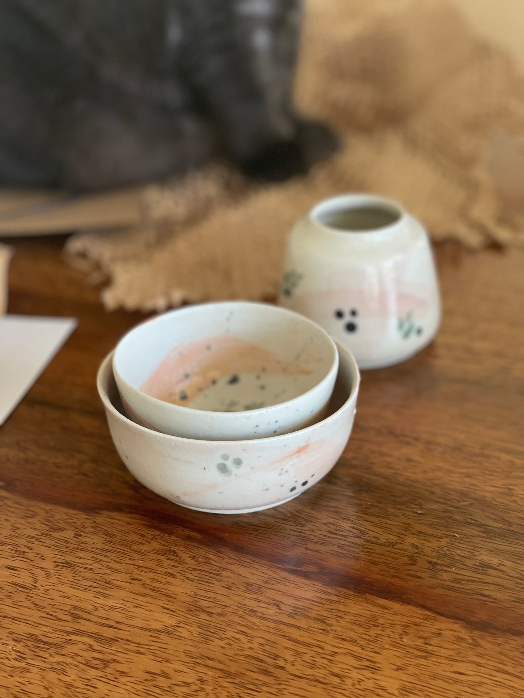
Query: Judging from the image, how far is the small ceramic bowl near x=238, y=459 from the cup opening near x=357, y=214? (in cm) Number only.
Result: 23.0
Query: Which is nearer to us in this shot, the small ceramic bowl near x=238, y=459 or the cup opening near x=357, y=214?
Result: small ceramic bowl
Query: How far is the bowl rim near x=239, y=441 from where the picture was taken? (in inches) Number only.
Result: 17.6
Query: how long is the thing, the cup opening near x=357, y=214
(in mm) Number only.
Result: 55
